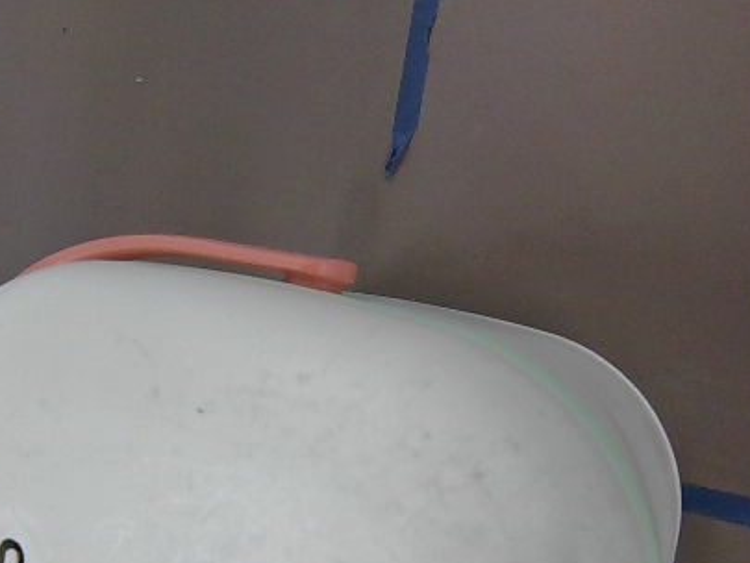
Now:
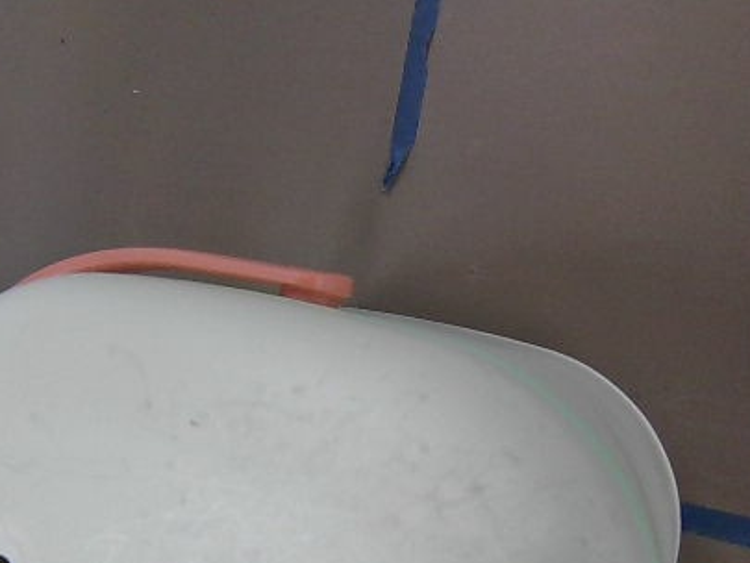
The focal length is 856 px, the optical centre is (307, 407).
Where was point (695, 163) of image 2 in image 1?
[696, 148]
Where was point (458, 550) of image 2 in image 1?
[461, 530]
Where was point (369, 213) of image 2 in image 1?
[371, 200]
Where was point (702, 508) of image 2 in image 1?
[703, 488]
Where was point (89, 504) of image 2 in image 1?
[98, 488]
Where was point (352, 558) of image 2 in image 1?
[357, 538]
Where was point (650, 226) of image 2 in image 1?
[651, 211]
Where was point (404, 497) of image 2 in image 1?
[408, 478]
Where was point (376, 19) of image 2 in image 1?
[377, 5]
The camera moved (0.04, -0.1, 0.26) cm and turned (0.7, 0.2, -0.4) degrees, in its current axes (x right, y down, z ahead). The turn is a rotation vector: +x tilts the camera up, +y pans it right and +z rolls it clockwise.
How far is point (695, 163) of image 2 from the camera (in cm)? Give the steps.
Match in image 1: (696, 148)
Lens distortion: small
Corrected for the turn = (696, 148) rotated by (-0.7, -0.2, 0.4) degrees = (693, 162)
Parallax in x = 693 − 695 = -2 px, too small to triangulate
Depth ≈ 28.9 cm
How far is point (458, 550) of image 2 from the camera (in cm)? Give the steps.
Match in image 1: (461, 530)
Lens distortion: small
Corrected for the turn = (461, 530) rotated by (-0.7, -0.2, 0.4) degrees = (457, 542)
Parallax in y = 542 − 550 = -8 px, too small to triangulate
Depth ≈ 14.8 cm
